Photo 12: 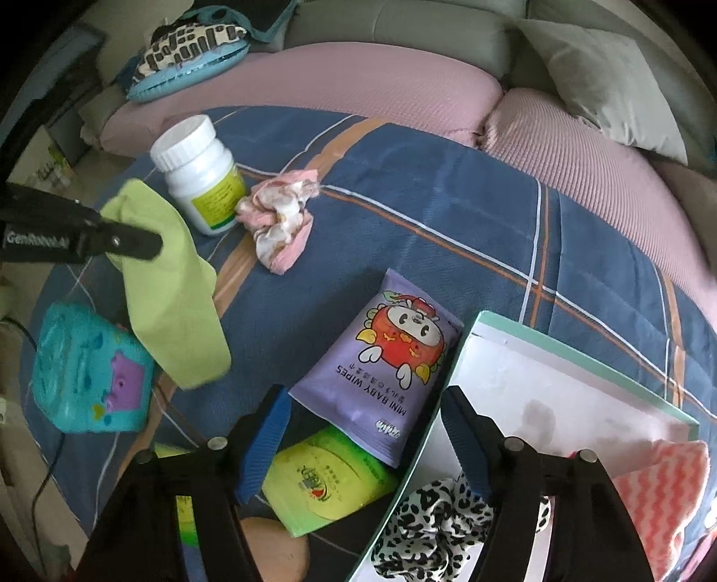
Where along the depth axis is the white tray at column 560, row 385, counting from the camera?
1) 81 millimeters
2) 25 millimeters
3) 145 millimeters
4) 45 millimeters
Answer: 3
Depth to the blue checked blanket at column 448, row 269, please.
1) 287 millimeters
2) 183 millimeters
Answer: 2
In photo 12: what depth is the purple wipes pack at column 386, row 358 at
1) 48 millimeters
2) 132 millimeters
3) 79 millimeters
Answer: 2
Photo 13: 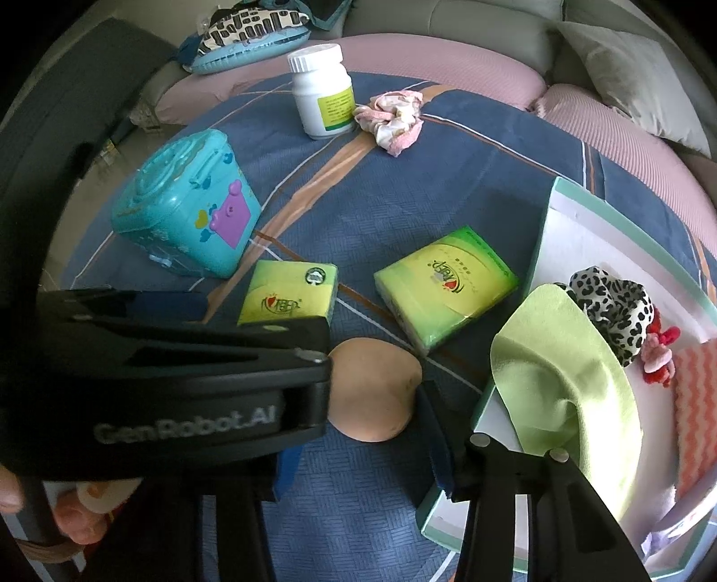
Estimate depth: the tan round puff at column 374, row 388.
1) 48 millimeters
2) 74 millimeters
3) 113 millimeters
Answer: 3
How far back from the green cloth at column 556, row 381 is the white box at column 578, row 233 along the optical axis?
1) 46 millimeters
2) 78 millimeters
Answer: 2
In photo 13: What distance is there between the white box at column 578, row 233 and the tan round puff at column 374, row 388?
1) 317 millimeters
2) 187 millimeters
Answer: 2
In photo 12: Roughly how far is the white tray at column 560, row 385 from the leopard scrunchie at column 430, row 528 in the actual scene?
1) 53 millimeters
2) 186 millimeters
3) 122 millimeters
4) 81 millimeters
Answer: 3
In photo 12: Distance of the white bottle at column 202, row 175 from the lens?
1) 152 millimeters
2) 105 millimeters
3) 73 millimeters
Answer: 1
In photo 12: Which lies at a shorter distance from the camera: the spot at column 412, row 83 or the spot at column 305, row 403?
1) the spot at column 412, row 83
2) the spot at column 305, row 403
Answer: 2
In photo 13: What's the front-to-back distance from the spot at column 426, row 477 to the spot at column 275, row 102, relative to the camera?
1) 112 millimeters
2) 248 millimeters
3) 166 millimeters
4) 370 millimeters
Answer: 3
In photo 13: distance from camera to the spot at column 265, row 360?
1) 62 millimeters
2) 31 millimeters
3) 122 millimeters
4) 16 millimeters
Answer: 1
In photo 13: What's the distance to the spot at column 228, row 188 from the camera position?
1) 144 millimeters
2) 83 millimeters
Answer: 1
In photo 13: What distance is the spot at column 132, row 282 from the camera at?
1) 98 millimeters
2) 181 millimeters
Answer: 2
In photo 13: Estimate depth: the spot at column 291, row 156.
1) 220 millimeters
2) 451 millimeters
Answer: 1
